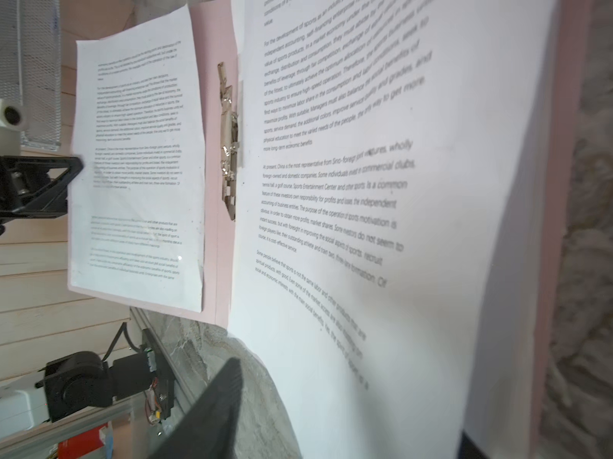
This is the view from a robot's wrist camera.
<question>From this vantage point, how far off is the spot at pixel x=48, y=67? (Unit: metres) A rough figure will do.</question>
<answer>0.49 metres or so.</answer>
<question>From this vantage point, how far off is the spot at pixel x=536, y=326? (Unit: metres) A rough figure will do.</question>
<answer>0.09 metres or so.</answer>
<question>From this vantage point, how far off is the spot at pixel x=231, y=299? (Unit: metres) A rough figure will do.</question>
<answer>0.25 metres or so.</answer>
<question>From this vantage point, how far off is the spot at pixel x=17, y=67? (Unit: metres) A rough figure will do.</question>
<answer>0.47 metres or so.</answer>
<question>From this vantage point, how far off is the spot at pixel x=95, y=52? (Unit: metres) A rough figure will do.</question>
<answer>0.32 metres or so.</answer>
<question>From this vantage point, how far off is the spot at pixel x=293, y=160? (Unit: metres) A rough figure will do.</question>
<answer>0.17 metres or so.</answer>
